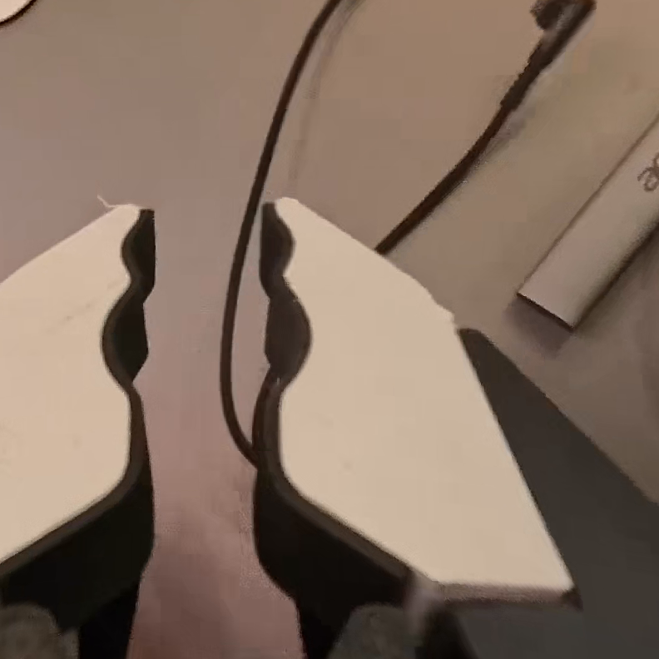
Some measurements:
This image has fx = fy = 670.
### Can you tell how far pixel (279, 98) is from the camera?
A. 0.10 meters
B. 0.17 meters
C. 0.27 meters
C.

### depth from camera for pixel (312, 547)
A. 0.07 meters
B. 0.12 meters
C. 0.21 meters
A.

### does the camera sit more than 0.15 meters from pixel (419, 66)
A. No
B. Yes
B.

